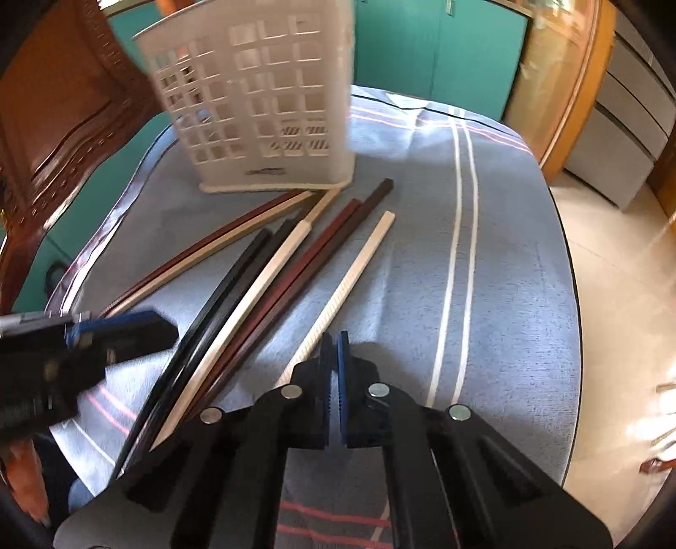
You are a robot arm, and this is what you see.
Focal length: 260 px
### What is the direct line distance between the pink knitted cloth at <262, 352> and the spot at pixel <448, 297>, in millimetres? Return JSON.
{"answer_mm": null}

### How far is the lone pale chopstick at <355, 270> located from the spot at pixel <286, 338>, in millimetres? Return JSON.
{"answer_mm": 55}

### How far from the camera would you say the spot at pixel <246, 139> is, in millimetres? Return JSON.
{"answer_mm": 157}

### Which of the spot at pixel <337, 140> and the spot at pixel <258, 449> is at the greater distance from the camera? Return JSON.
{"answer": "spot at pixel <337, 140>"}

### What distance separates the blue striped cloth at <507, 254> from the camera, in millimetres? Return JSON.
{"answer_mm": 146}

